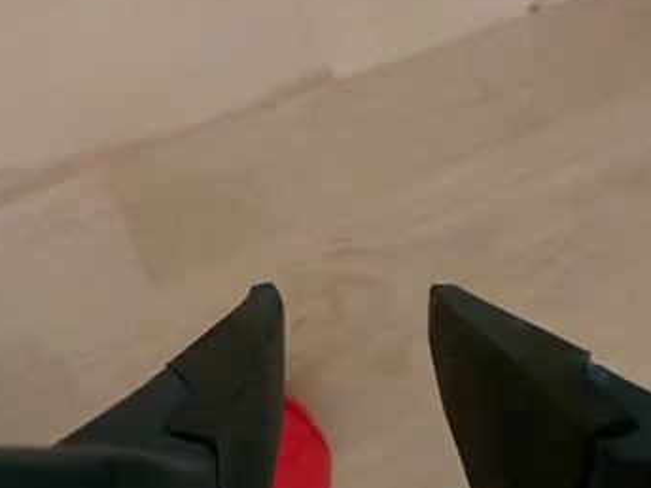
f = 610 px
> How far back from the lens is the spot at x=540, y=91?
About 269 mm.
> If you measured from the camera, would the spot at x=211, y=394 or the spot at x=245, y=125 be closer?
The spot at x=211, y=394 is nearer the lens.
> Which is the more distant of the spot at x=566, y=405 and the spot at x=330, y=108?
That would be the spot at x=330, y=108.
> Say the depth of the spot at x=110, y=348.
I'd estimate 230 mm.
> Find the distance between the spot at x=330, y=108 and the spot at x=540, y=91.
97 mm
